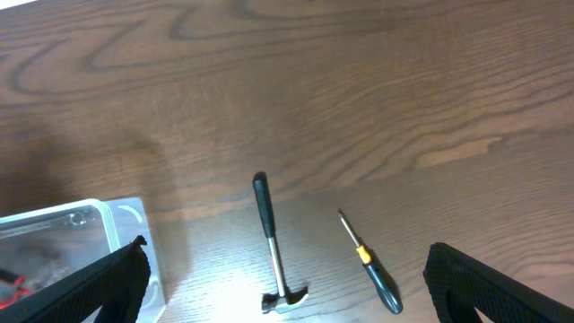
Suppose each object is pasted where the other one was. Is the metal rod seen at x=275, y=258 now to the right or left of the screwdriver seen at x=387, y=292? right
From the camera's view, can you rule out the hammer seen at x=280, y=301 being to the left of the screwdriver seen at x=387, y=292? no
